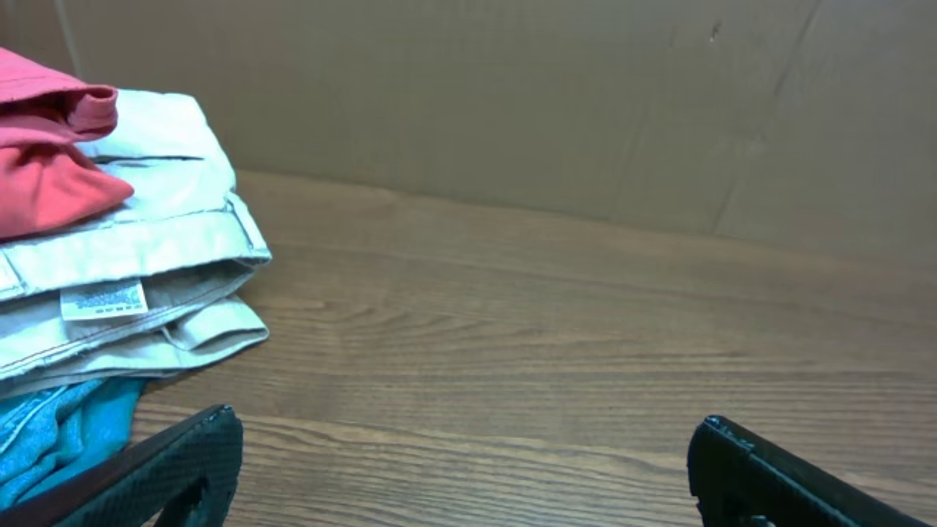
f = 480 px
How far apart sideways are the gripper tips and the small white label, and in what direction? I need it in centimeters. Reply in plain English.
I'd say 19.4 centimetres to the left.
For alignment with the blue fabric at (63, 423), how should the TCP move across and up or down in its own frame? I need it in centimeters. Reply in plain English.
Go 20.9 centimetres to the left and 10.8 centimetres down.
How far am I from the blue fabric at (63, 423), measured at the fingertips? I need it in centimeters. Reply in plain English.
I estimate 25.9 centimetres.
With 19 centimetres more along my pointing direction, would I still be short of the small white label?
no
